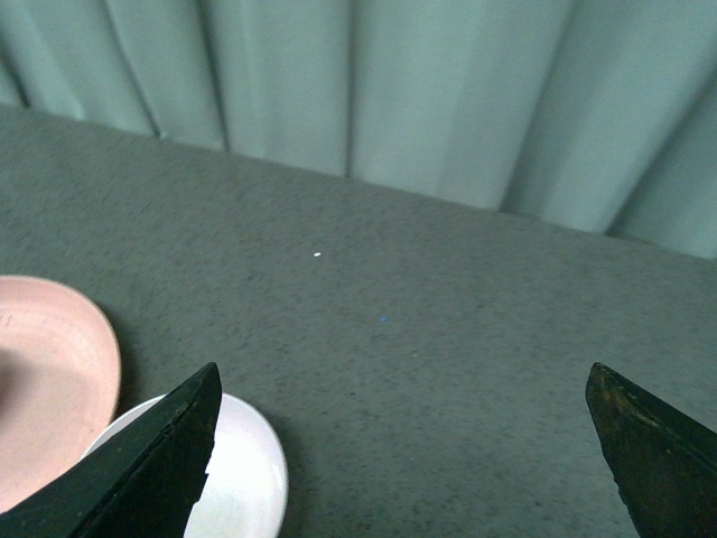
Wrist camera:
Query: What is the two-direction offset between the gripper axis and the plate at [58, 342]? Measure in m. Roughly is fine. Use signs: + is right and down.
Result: (-0.25, 0.15)
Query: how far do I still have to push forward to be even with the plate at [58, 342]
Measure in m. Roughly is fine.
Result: 0.20
